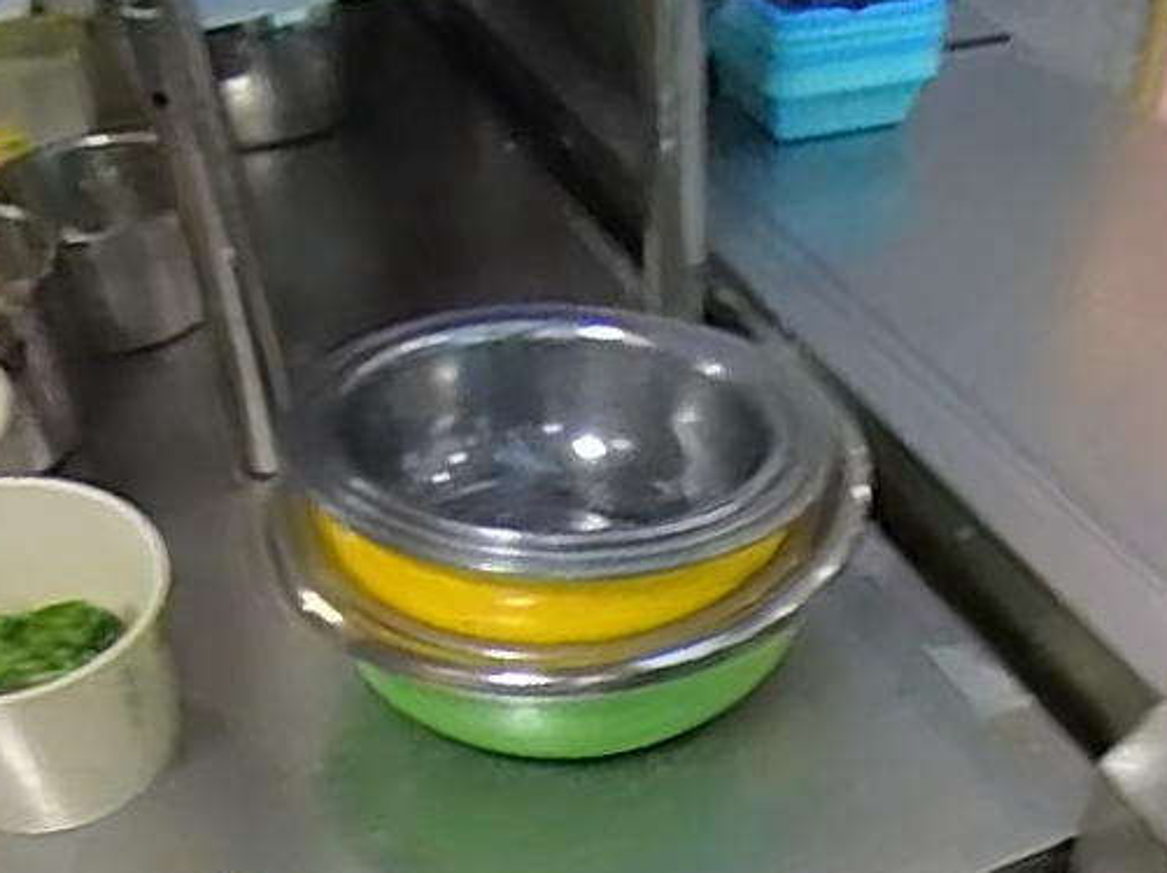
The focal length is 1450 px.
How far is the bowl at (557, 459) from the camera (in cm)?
66.4
